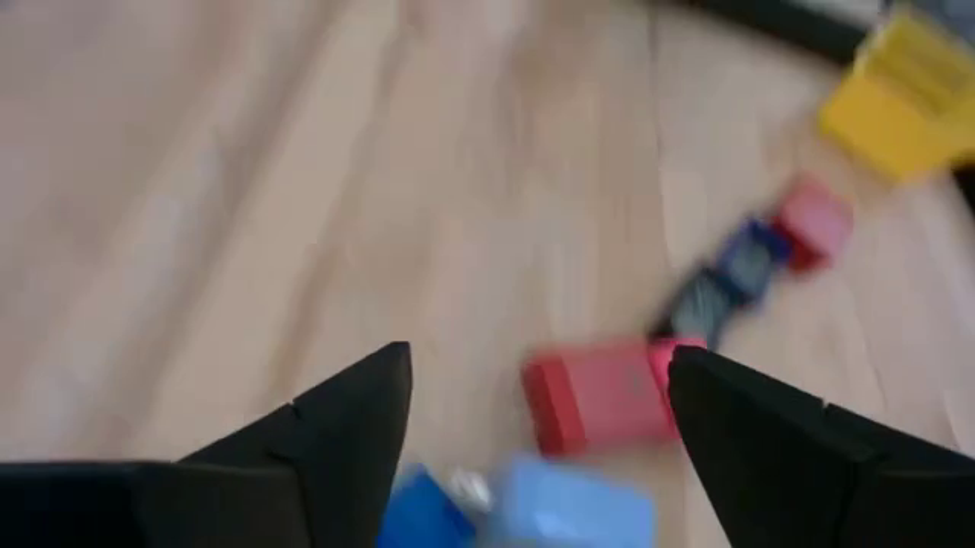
[request] Must the jaws be moved left so they line up with the blue block seen at (564, 507)?
[reply] nope
[request] Robot, how far forward along the tool axis is the blue block seen at (564, 507) from your fingertips? In inches, please. Just the number.
[reply] 1.3
[request] wrist view, how much up or down to line the jaws with the blue block seen at (564, 507)? In inches, please. Just the number. Count down as positive.
[reply] +3.0
